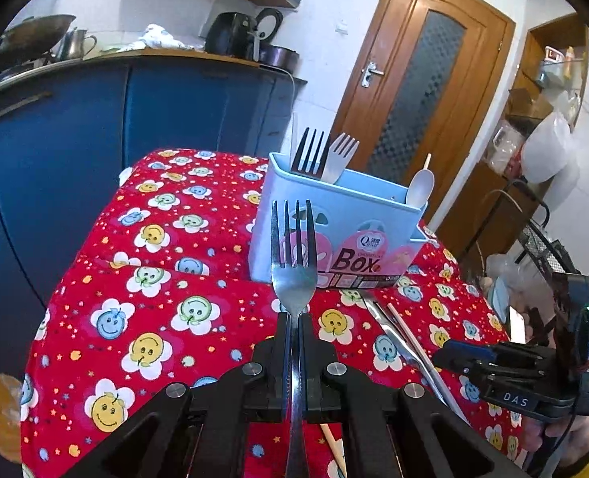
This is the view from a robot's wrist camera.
How far is the metal fork near <294, 287> located from the white plastic fork near <342, 154>?
[A] 7 centimeters
[B] 10 centimeters
[C] 16 centimeters
[D] 4 centimeters
Answer: [C] 16 centimeters
How far is the light blue utensil box near <366, 210> located from the black fork near <308, 150>?
[A] 7 centimeters
[B] 5 centimeters
[C] 3 centimeters
[D] 4 centimeters
Answer: [A] 7 centimeters
How far is the white spoon near <421, 186> located from the wooden door near <419, 86>?
[A] 65 centimeters
[B] 289 centimeters
[C] 137 centimeters
Answer: [C] 137 centimeters
How far is the spot at <256, 433> located from the spot at <307, 113>?
[A] 85 centimeters
[B] 167 centimeters
Answer: [B] 167 centimeters
How far is the spot at <296, 123> located from the spot at <294, 161>?
[A] 423 centimeters
[B] 154 centimeters
[C] 701 centimeters
[D] 256 centimeters
Answer: [B] 154 centimeters
How far is the spot at <381, 93> located from the spot at <109, 335>?
[A] 101 centimeters
[B] 161 centimeters
Answer: [B] 161 centimeters
Camera-to-spot at <307, 113> range?
[A] 325 centimeters
[B] 148 centimeters
[C] 219 centimeters
[D] 481 centimeters
Answer: [B] 148 centimeters
